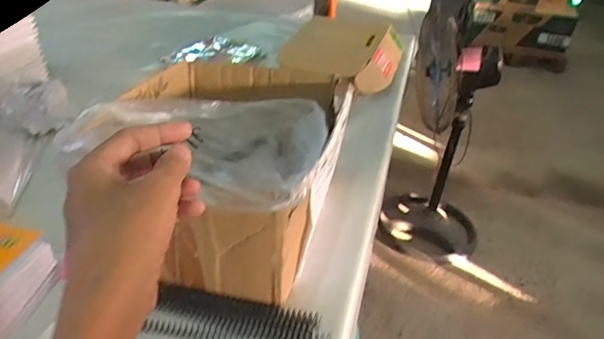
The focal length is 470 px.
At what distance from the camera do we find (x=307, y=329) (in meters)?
0.492

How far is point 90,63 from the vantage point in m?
1.019

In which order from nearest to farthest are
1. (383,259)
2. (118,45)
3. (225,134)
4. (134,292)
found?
(134,292) < (225,134) < (118,45) < (383,259)

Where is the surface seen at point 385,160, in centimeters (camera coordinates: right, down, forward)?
(14.2, -1.6, 78.8)

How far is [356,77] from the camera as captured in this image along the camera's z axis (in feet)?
3.005

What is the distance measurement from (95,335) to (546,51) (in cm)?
273.6

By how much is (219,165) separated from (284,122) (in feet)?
0.573

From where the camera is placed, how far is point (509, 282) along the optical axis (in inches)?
60.20

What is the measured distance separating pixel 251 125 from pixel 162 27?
2.701 feet

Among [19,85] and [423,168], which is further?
[423,168]

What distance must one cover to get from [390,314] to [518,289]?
43.0cm

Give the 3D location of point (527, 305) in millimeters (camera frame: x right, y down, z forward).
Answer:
(723, 435, 1496)

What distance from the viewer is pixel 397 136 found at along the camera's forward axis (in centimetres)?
226.2

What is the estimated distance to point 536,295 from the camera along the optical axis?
4.968 feet

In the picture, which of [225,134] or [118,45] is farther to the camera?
[118,45]

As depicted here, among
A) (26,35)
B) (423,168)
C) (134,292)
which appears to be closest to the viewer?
(134,292)

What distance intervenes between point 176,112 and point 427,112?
97.4 cm

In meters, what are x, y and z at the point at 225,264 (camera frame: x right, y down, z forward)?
(-0.081, 0.100, 0.491)

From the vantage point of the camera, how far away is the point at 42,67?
84.2 cm

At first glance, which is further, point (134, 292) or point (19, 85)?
point (19, 85)

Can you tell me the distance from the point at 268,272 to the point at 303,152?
0.137m

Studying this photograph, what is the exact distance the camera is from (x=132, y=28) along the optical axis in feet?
4.148

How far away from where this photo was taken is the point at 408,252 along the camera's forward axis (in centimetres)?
165.3
